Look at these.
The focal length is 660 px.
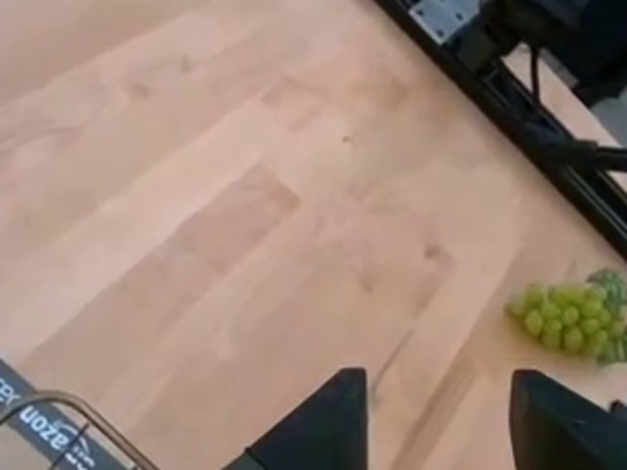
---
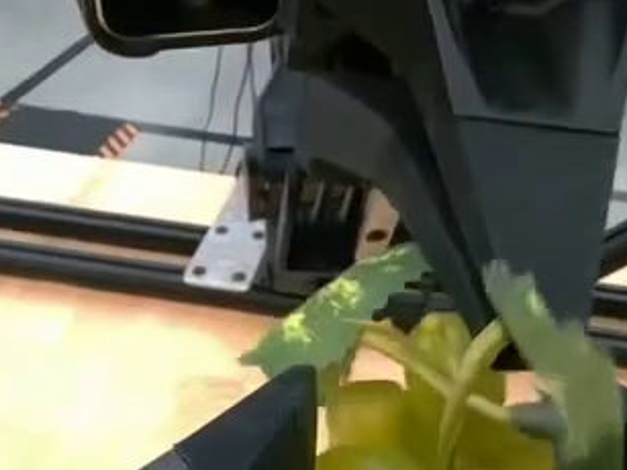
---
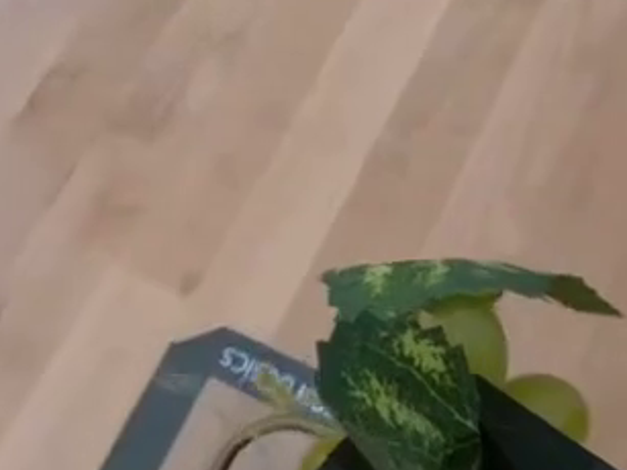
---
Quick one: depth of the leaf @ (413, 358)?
~9.2cm
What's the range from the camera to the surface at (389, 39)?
~38.1cm
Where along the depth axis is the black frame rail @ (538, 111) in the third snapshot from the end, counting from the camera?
~75.9cm
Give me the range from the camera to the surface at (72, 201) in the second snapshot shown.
~60.9cm
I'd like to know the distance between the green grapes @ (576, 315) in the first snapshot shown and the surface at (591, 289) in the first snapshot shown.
~3.4cm
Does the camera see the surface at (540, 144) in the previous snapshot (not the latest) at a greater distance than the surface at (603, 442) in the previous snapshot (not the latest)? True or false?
true
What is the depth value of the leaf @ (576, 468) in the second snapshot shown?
~7.4cm
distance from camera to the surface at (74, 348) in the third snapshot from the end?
~42.4cm
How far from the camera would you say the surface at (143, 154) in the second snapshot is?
~238.3cm
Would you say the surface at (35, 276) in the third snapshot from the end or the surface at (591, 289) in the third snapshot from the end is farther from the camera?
the surface at (591, 289) in the third snapshot from the end
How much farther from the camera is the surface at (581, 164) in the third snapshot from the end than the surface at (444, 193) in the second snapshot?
61.5cm
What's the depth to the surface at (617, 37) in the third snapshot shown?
~36.7cm
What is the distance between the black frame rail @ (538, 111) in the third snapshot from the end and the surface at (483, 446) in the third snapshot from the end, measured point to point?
~41.2cm
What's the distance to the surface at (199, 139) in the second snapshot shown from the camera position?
~247.8cm
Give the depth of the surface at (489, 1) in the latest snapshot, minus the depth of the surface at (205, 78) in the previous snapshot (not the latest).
-250.1cm
